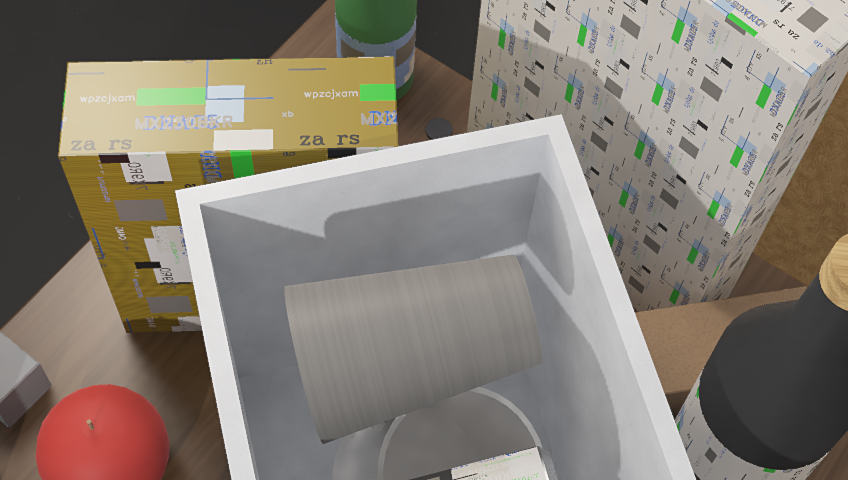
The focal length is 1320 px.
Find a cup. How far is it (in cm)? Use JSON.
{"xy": [408, 339], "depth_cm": 61.2}
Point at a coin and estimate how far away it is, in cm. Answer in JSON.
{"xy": [438, 129], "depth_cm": 93.7}
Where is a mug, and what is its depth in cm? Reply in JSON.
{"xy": [436, 438], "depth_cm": 76.3}
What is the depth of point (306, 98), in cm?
69.0
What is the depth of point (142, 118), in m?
0.68
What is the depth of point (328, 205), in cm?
68.2
